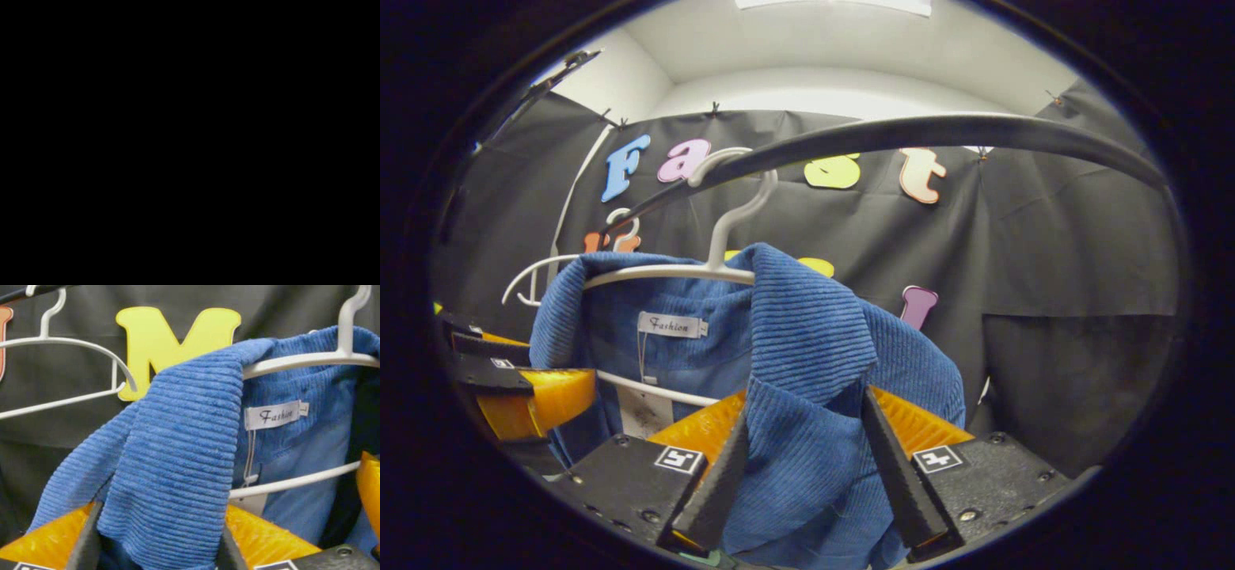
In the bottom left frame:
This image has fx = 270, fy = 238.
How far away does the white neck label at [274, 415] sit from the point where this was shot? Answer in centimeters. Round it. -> about 17cm
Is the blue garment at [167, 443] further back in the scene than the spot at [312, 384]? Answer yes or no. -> no
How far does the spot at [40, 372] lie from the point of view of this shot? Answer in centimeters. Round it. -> about 62cm
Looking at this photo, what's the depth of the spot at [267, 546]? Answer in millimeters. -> about 92mm
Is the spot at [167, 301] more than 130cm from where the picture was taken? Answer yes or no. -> no
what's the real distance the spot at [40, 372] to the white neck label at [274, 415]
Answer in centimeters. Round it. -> about 67cm
